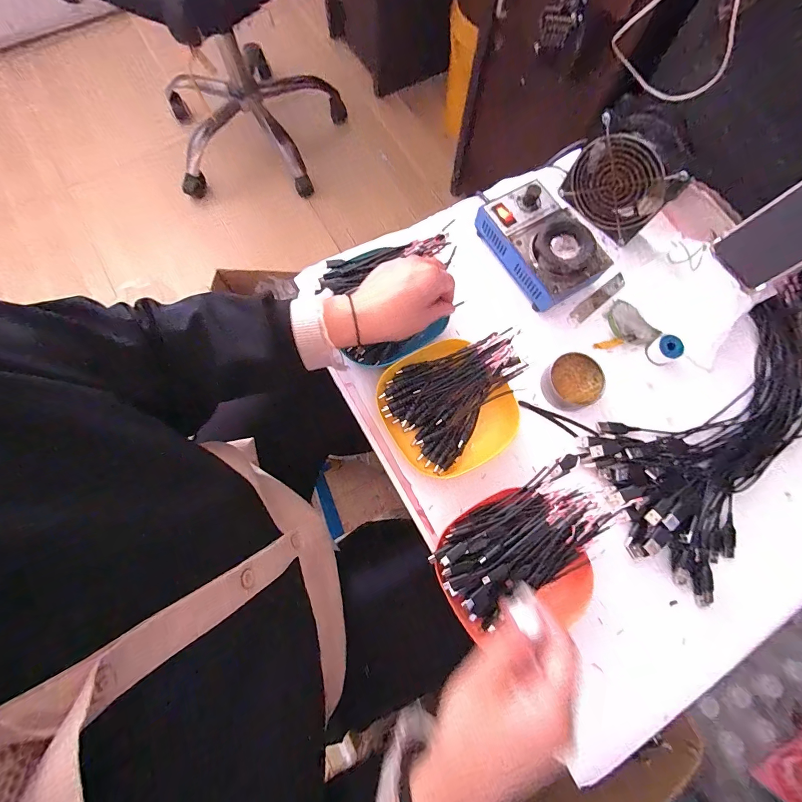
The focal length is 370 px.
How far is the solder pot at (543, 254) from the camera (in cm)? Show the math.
Edge pixels: (505, 194), (577, 291)
Physical size ≈ 14.9 cm
Apparent size = √((577 - 505)² + (291 - 194)²) = 121 px
Depth = focal length · physical size / apparent size = 370 · 14.9 / 121 = 45.6 cm
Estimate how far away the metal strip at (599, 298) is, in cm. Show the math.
Edge pixels: (570, 321), (623, 277)
Physical size ≈ 8.7 cm
Apparent size = √((623 - 570)² + (321 - 277)²) = 69 px
Depth = focal length · physical size / apparent size = 370 · 8.7 / 69 = 46.7 cm
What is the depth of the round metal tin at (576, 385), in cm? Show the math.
Edge pixels: (540, 381), (605, 381)
Physical size ≈ 7.6 cm
Apparent size = 605 - 540 = 65 px
Depth = focal length · physical size / apparent size = 370 · 7.6 / 65 = 43.3 cm
